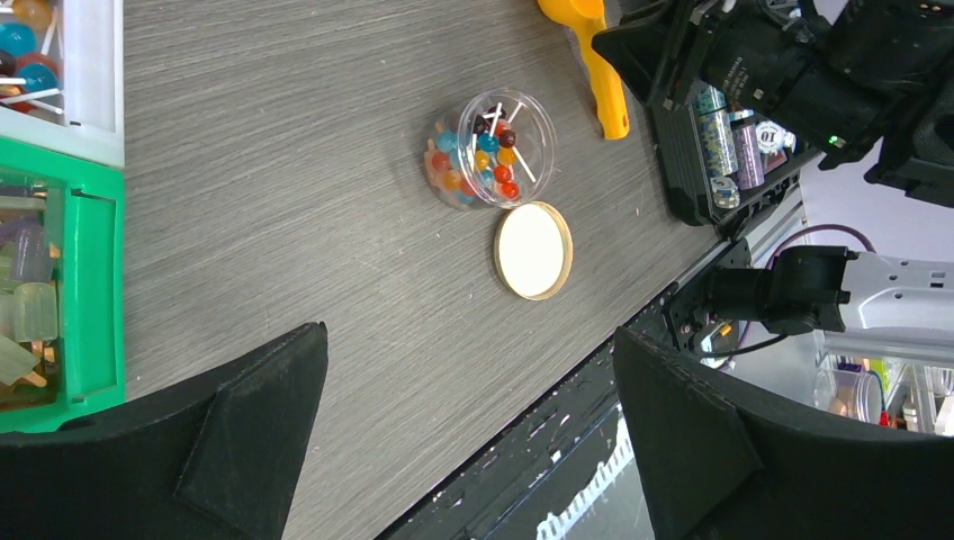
[request] Align with the scoop located at <587, 21>: left or right?
[reply] right
[request] How far do the fingertips need to slide left or right to match up with the white stick located at <54, 90>? I need it in cm. Digits only. Count right as positive.
[reply] -19.0
[request] How far must the jaws travel forward to reach the level of the white stick located at <54, 90>? I need it in cm. Digits only.
[reply] 12.3
